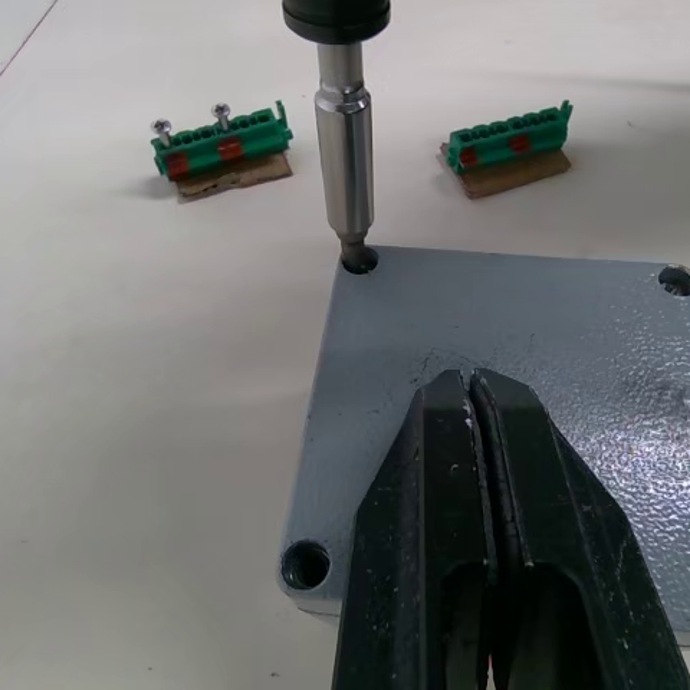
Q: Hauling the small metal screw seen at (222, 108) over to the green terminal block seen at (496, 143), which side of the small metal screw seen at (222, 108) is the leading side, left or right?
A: right
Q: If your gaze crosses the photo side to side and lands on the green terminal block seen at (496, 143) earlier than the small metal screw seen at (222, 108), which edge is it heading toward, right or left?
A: left
